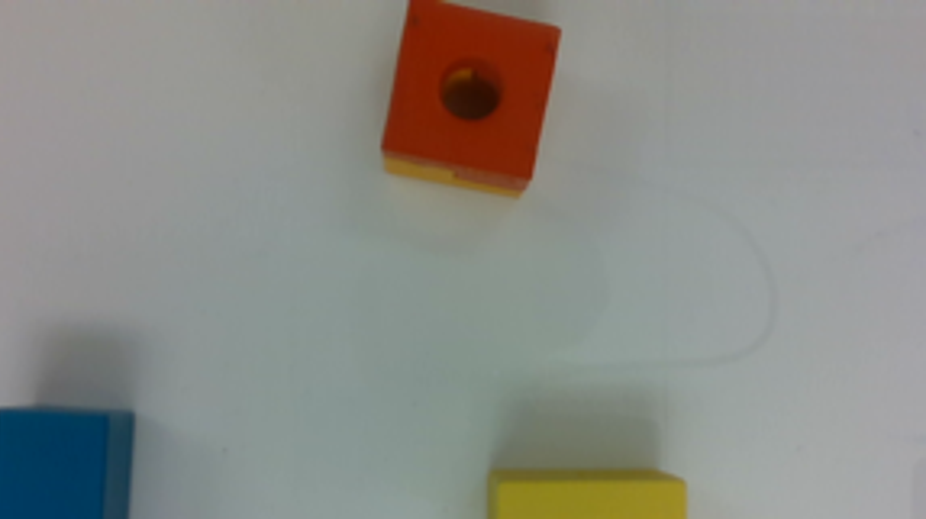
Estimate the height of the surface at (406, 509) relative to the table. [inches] 0.0 inches
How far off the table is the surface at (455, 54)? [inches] 1.2 inches
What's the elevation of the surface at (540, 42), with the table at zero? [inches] 1.2 inches
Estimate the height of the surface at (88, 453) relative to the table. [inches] 1.1 inches
